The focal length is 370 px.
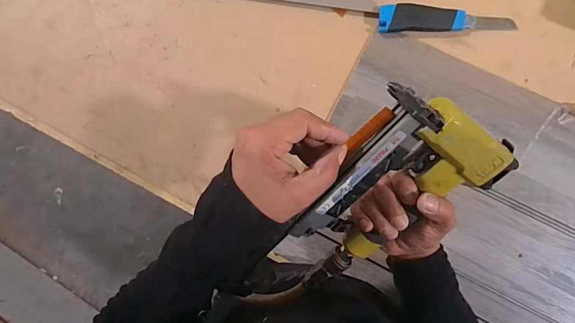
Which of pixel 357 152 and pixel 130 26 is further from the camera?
pixel 130 26

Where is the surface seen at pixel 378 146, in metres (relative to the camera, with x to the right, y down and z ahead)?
(0.071, -0.012, 0.285)

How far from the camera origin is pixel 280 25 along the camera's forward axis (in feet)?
1.820

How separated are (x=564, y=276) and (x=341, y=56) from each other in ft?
1.388

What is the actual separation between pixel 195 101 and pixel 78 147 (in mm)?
193

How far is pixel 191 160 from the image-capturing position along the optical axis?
54.8cm

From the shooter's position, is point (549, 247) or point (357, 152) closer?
point (357, 152)

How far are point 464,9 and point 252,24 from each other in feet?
1.037

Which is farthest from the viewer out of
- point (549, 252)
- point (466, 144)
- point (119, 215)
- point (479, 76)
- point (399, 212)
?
point (119, 215)

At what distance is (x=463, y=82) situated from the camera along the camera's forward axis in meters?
0.533

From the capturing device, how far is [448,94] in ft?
1.746

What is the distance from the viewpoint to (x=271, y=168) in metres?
0.260

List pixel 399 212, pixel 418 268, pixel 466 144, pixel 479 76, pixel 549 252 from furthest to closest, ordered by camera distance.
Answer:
pixel 479 76 > pixel 549 252 > pixel 418 268 > pixel 399 212 > pixel 466 144

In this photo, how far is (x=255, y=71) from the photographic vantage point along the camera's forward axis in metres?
0.553

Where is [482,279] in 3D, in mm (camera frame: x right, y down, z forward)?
(259, 157, 486)

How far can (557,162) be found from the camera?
1.631 feet

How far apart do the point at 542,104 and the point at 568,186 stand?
11.8 cm

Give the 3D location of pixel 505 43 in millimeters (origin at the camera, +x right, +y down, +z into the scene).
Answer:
(317, -171, 530)

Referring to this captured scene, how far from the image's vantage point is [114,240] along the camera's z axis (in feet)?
4.537

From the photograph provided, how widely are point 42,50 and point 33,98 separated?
76 millimetres

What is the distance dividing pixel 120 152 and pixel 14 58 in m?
0.231

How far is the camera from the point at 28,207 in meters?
1.343

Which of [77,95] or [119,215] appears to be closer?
[77,95]
